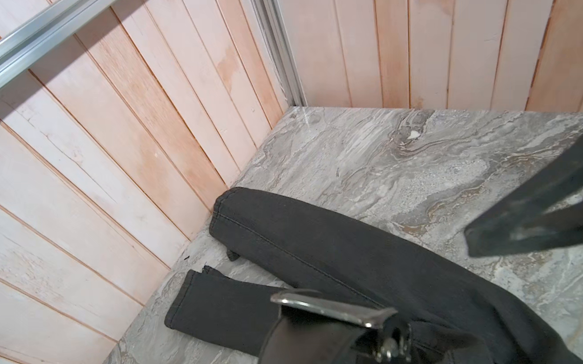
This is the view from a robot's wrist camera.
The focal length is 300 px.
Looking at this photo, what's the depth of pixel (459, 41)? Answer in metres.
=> 0.541
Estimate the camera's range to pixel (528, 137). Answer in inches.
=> 19.3
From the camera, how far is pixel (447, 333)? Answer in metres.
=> 0.324
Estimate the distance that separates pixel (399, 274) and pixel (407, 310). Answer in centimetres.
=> 4.6
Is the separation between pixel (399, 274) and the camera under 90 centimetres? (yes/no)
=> Yes.
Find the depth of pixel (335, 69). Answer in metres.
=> 0.676
